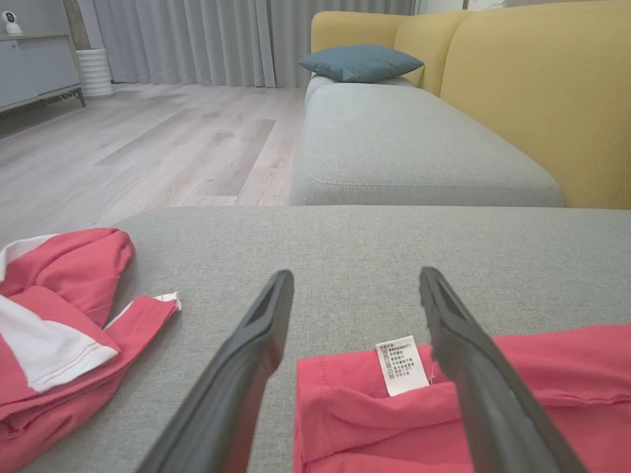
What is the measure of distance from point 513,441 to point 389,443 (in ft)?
0.49

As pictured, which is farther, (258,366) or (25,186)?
(25,186)

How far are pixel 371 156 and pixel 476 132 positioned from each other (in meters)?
0.38

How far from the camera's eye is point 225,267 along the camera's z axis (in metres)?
0.33

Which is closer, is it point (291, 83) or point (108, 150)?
point (108, 150)

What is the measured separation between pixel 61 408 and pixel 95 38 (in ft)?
13.60

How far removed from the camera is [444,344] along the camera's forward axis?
78 mm

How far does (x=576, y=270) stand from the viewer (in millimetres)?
290

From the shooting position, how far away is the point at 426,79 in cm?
163.2

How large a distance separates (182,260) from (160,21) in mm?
3874

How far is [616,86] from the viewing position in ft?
1.73

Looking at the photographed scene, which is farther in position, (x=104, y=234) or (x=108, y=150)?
(x=108, y=150)

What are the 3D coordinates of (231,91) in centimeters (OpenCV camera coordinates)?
(-79.8, -138.7, 322.9)

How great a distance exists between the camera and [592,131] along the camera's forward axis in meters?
0.58

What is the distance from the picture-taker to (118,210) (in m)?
1.23

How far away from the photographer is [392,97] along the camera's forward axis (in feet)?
3.82

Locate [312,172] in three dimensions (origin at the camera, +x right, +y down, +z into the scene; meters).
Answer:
(-0.004, -0.126, 0.645)

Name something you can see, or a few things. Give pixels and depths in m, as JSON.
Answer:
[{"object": "label", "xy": [402, 365], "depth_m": 0.192}, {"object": "blue pillow", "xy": [361, 62], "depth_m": 1.547}]
